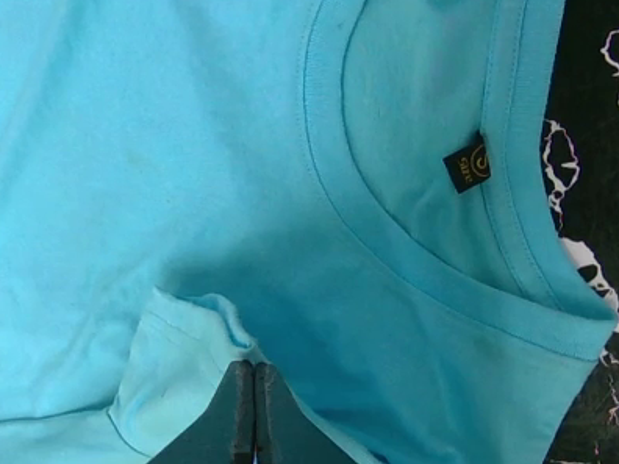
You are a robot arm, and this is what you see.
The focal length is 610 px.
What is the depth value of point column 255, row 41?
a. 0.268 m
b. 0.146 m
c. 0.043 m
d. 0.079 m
a
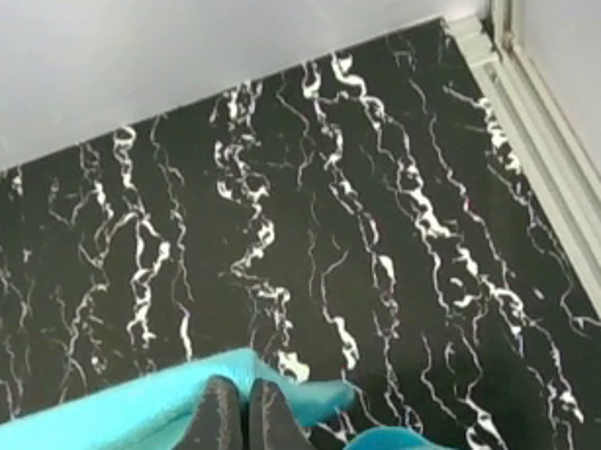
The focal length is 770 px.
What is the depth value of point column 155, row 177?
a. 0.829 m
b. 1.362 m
a
